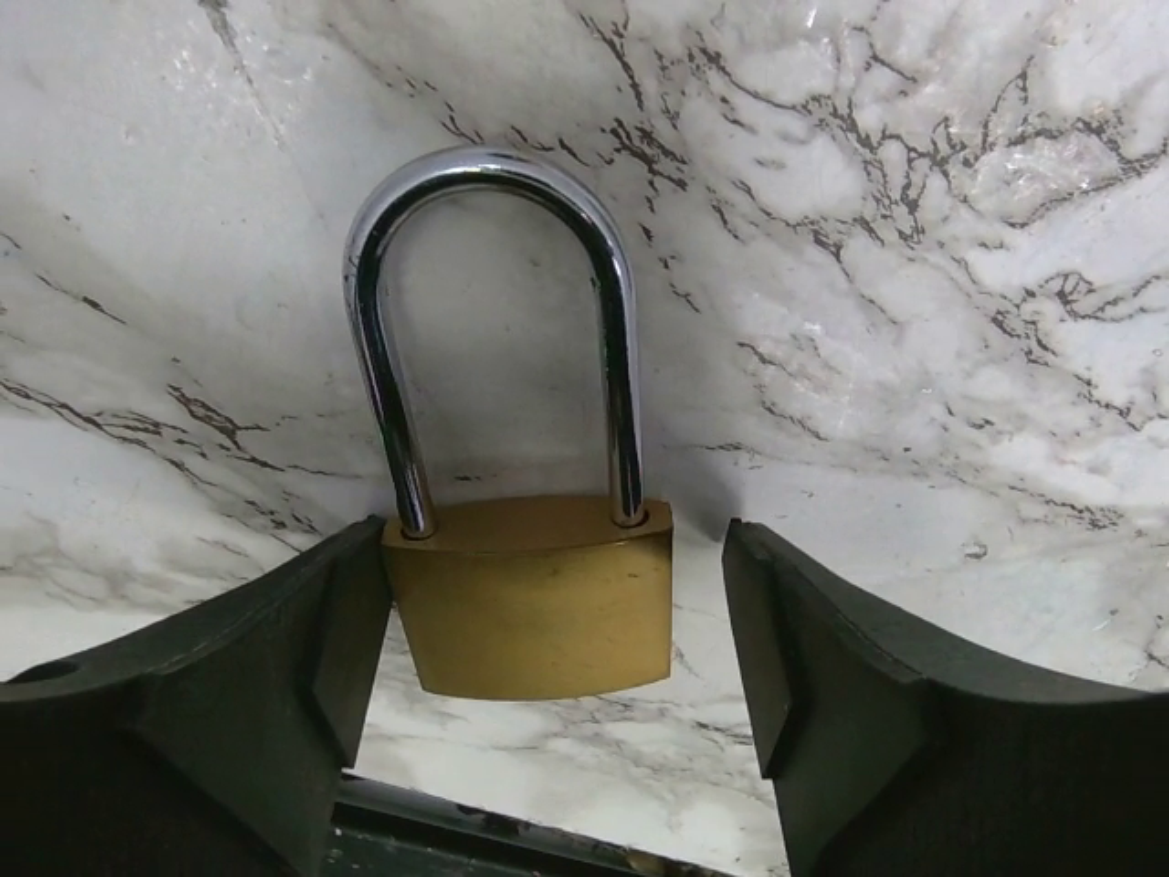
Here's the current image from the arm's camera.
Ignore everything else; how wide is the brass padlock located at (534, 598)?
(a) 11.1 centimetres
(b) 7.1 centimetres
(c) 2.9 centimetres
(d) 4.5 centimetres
d
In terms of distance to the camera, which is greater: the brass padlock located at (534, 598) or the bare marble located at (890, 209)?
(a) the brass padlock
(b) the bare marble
a
